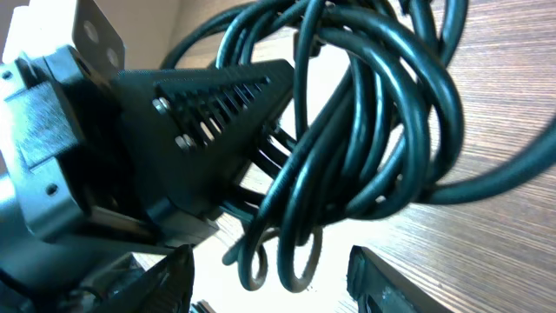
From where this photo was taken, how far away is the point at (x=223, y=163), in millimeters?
108 mm.
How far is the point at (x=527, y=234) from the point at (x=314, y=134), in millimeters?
247 mm.
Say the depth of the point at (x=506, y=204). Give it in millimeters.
244 mm.
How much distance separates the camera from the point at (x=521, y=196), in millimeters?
238 mm.
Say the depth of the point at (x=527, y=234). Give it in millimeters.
232 mm.
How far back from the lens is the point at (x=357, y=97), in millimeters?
96 mm.
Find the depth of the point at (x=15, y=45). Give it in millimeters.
124 mm.
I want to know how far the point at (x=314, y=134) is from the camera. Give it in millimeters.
101 mm.
